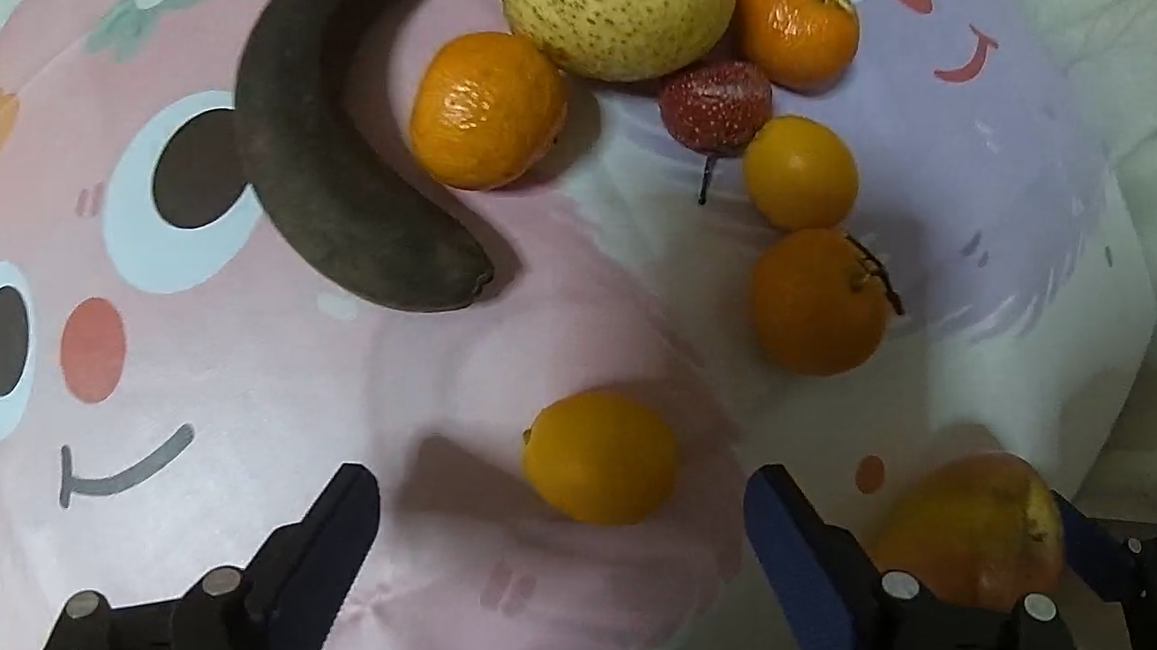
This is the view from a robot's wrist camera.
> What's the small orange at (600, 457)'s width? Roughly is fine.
4 centimeters
